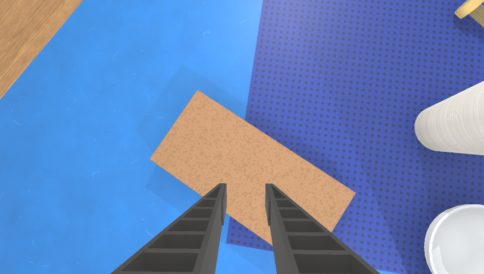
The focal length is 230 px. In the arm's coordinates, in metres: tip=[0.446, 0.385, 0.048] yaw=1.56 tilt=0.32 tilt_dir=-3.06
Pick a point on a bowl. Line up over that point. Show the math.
Bowl: at (456, 241)
Spot straight below the gripper: (248, 181)
Offset right in the picture: about 0.256 m
Offset up in the picture: about -0.072 m
Picture right, in the arm's axes = (cos(yaw), sin(yaw)) = (cos(1.56), sin(1.56)) = (0.011, 1.000)
Picture up, in the arm's axes = (-sin(yaw), cos(yaw)) = (-1.000, 0.011)
Move = offset right * picture right + offset up * picture up = 0.256 * (0.011, 1.000) + (-0.072) * (-1.000, 0.011) = (0.075, 0.255) m
Goal = tip + move = (0.446, 0.385) + (0.075, 0.255) = (0.521, 0.640) m
Distance to move = sqrt(0.075^2 + 0.255^2) = 0.266 m
Lined up to begin with (within 0.02 m)? 0.266 >= 0.02, so no
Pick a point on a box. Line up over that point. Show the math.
Box: at (245, 166)
Spot straight below the gripper: (248, 181)
Offset right in the picture: about -0.004 m
Offset up in the picture: about 0.017 m
Picture right, in the arm's axes = (cos(yaw), sin(yaw)) = (cos(1.56), sin(1.56)) = (0.011, 1.000)
Picture up, in the arm's axes = (-sin(yaw), cos(yaw)) = (-1.000, 0.011)
Move = offset right * picture right + offset up * picture up = -0.004 * (0.011, 1.000) + 0.017 * (-1.000, 0.011) = (-0.017, -0.004) m
Goal = tip + move = (0.446, 0.385) + (-0.017, -0.004) = (0.429, 0.381) m
Distance to move = sqrt((-0.017)^2 + (-0.004)^2) = 0.017 m
Lined up to begin with (within 0.02 m)? 0.017 < 0.02, so yes
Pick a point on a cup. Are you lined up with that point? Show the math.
Cup: at (454, 123)
Spot straight below the gripper: (248, 181)
Offset right in the picture: about 0.210 m
Offset up in the picture: about 0.063 m
Picture right, in the arm's axes = (cos(yaw), sin(yaw)) = (cos(1.56), sin(1.56)) = (0.011, 1.000)
Picture up, in the arm's axes = (-sin(yaw), cos(yaw)) = (-1.000, 0.011)
Move = offset right * picture right + offset up * picture up = 0.210 * (0.011, 1.000) + 0.063 * (-1.000, 0.011) = (-0.061, 0.211) m
Goal = tip + move = (0.446, 0.385) + (-0.061, 0.211) = (0.385, 0.596) m
Distance to move = sqrt((-0.061)^2 + 0.211^2) = 0.220 m
Lined up (within 0.02 m)? 0.220 >= 0.02, so no
